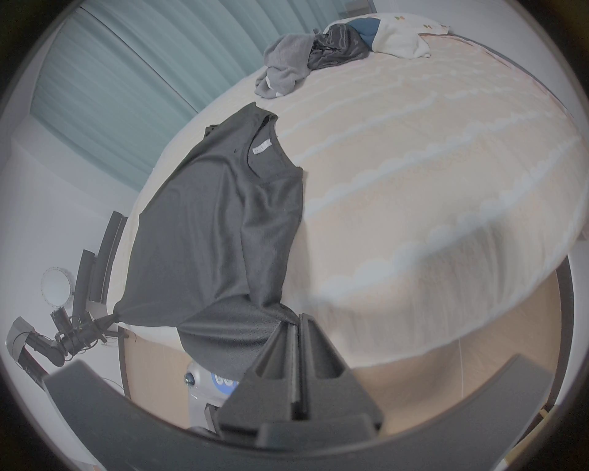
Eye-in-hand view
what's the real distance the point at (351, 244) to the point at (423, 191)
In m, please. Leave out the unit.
0.076
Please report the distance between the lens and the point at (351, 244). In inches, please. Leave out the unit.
4.7
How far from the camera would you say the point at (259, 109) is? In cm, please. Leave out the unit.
25.8
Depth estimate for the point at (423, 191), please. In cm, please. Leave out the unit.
10.5
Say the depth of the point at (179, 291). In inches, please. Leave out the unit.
7.3
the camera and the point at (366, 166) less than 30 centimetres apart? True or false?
true
